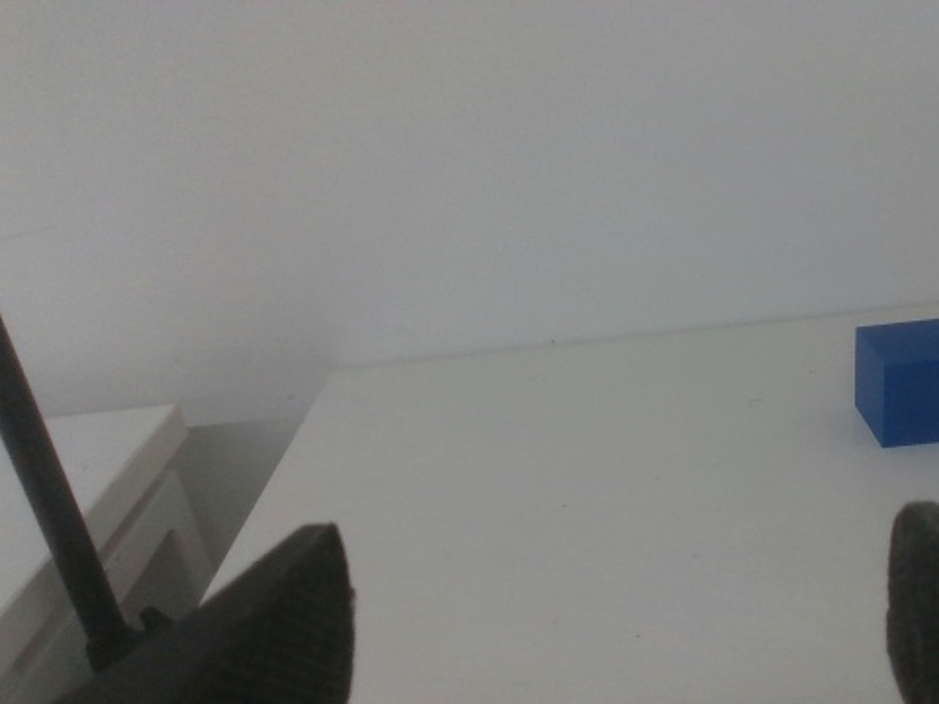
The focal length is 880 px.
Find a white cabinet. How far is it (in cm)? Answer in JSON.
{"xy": [90, 487], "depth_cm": 52.3}
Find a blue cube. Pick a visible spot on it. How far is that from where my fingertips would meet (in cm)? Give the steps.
Where the fingertips would meet: at (627, 583), depth ≈ 11.9 cm
Blue cube: at (918, 382), depth ≈ 46.1 cm
Ahead = object depth - fingertip depth = 46.1 - 11.9 = 34.2 cm
Right of the fingertips ≈ 16.2 cm
Down from the fingertips ≈ -1.6 cm
Distance = √(ahead² + right² + down²) = √(34.2² + 16.2² + (-1.6)²) = 37.9 cm
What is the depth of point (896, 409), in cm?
46.8
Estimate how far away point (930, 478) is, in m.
0.451
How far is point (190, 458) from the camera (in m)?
0.679
